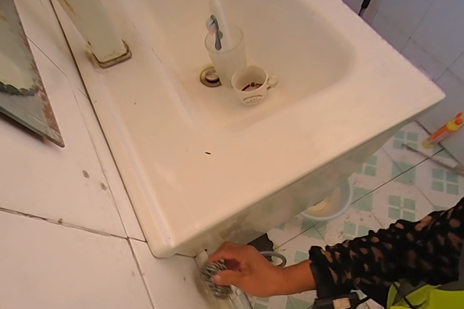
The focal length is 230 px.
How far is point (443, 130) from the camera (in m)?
1.165
